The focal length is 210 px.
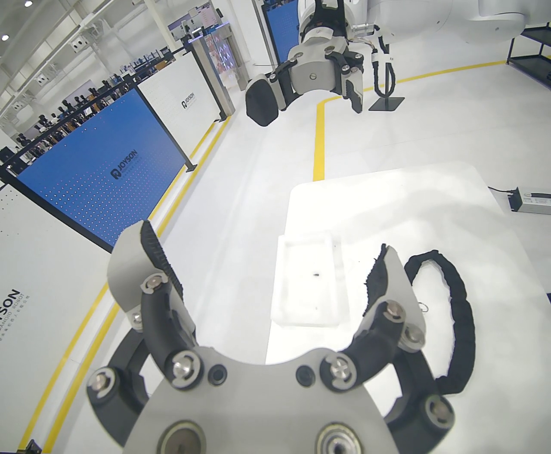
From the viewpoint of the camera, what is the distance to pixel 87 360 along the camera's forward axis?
139.8 cm

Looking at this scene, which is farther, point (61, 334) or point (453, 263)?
point (61, 334)

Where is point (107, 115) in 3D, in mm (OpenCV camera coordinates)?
(-1461, -1085, 1834)

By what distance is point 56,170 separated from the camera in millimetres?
1458

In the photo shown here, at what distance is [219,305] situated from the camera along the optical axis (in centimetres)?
133.2

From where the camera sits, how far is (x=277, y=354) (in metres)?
0.484

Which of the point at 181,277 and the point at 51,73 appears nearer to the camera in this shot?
the point at 181,277

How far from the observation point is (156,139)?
7.692ft

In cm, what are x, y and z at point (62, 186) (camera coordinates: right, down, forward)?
(-155.2, -34.0, 149.6)

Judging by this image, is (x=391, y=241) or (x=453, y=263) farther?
(x=391, y=241)

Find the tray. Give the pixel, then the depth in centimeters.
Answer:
(285, 257), 62.1 centimeters

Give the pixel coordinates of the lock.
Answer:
(459, 309)

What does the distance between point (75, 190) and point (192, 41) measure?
293.0 cm

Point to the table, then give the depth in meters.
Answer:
[387, 207], 0.631 meters

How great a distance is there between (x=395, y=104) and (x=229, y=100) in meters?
2.816

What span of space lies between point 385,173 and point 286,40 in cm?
496.6

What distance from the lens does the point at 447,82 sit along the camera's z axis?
2046 mm

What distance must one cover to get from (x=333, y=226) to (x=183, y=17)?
233.42 inches

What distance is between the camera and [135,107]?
6.877 feet

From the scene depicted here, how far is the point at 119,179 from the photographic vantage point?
1.941m
